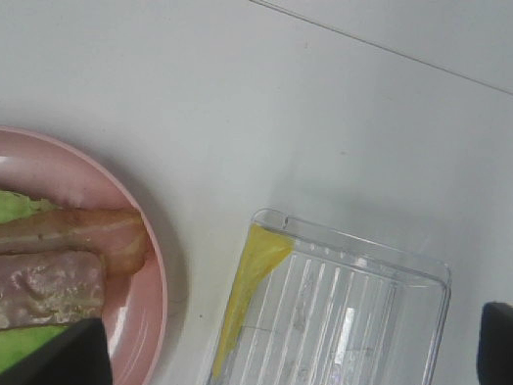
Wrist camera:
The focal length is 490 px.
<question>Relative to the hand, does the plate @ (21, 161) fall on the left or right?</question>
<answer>left</answer>
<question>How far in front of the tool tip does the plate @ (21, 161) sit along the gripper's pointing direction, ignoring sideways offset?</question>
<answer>roughly 20.1 centimeters</answer>
